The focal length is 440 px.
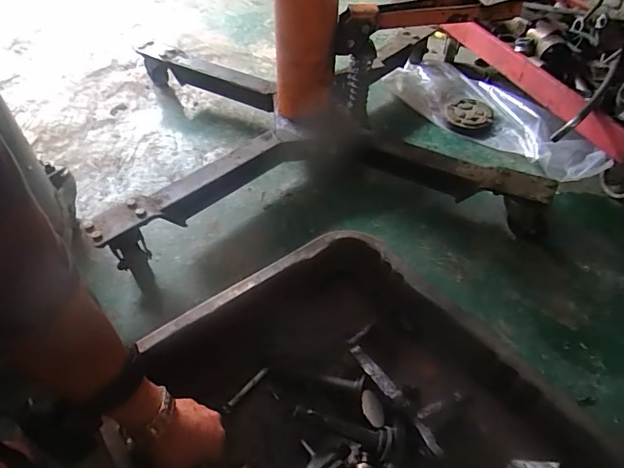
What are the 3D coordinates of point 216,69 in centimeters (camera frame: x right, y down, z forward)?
(-21.9, -37.9, 101.2)

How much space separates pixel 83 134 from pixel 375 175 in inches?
27.29

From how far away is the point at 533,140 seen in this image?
0.947 m

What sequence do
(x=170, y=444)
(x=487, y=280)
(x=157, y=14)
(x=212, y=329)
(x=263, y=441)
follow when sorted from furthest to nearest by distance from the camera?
1. (x=157, y=14)
2. (x=487, y=280)
3. (x=212, y=329)
4. (x=263, y=441)
5. (x=170, y=444)

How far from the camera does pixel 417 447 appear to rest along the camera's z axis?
53.5 cm

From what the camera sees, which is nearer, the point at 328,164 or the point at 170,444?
the point at 170,444

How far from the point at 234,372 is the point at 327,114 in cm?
55.2

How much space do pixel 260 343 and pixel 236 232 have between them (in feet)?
0.852

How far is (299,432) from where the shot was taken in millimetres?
569

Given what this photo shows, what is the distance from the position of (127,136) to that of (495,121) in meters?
0.855

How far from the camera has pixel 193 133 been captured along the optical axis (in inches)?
40.41

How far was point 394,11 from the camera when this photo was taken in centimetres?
77.8

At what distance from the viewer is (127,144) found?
101.0 cm

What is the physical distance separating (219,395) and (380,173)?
0.497 meters

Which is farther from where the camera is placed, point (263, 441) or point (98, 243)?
point (98, 243)

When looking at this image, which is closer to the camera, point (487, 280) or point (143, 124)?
point (487, 280)

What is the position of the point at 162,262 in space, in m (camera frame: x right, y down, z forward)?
(-0.265, 0.051, 0.780)

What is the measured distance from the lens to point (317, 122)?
0.898 meters

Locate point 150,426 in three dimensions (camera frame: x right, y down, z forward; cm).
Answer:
(-15.6, 18.7, 42.7)

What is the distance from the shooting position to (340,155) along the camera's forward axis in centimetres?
85.7

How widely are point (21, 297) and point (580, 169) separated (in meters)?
0.904

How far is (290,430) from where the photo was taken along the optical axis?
0.572 metres

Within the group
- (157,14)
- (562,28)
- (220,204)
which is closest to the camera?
(220,204)
